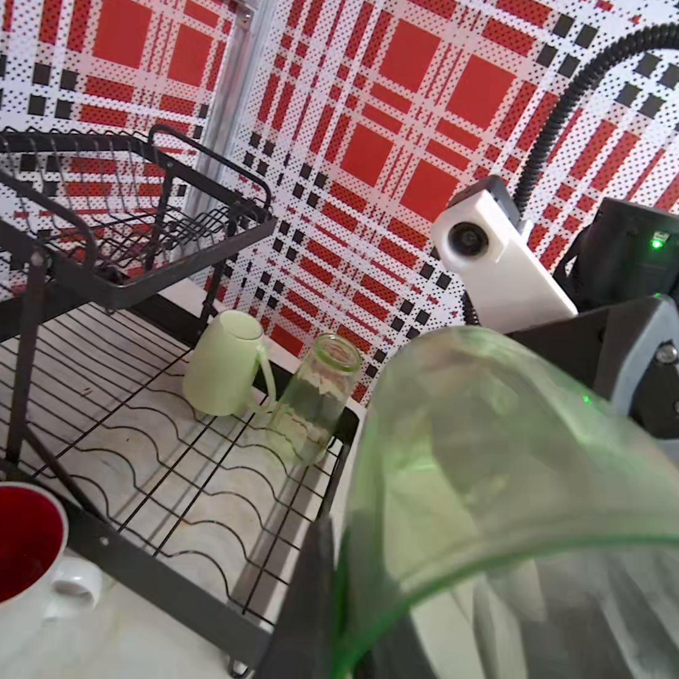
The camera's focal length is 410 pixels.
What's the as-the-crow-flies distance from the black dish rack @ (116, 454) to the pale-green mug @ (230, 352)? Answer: Measured point to point, the black dish rack @ (116, 454) and the pale-green mug @ (230, 352) are 6.0 inches apart.
